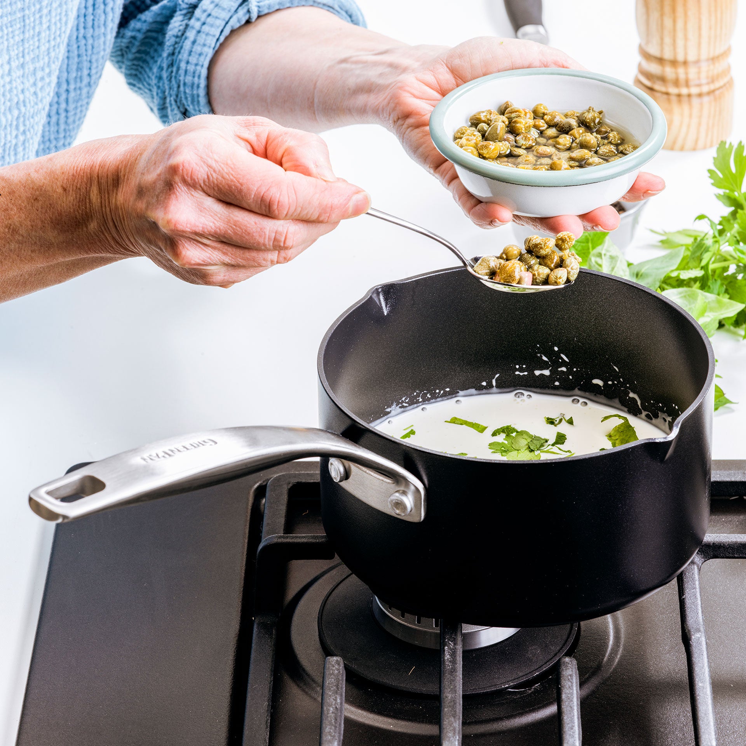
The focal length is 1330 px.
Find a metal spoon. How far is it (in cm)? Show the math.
Position in the image: (463, 258)
Opposite edges: (368, 210), (560, 289)
Size in the image = sqrt((560 - 368)^2 + (289 - 210)^2) = 208 px
Physical size ≈ 10.7 cm
Depth = focal length * physical size / size in the image = 1330 * 10.7 / 208 = 68.4 cm
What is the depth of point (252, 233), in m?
0.638
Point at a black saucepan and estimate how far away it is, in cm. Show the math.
Position in the image: (463, 498)
Opposite edges: (30, 498), (708, 441)
Size in the image = sqrt((708 - 30)^2 + (498 - 441)^2) = 680 px
Physical size ≈ 29.2 cm
Depth = focal length * physical size / size in the image = 1330 * 29.2 / 680 = 57.1 cm
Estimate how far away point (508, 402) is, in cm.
74.8
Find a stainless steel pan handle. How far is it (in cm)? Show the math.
Position in the image: (225, 466)
Opposite edges: (28, 495), (413, 474)
Size in the image = sqrt((413 - 28)^2 + (495 - 474)^2) = 386 px
Physical size ≈ 14.8 cm
Depth = focal length * physical size / size in the image = 1330 * 14.8 / 386 = 51.0 cm
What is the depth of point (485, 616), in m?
0.574
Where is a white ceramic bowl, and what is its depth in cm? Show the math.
Position in the image: (559, 99)
Opposite edges: (432, 137), (664, 140)
Size in the image = sqrt((664 - 432)^2 + (140 - 137)^2) = 232 px
Physical size ≈ 12.5 cm
Depth = focal length * physical size / size in the image = 1330 * 12.5 / 232 = 71.7 cm
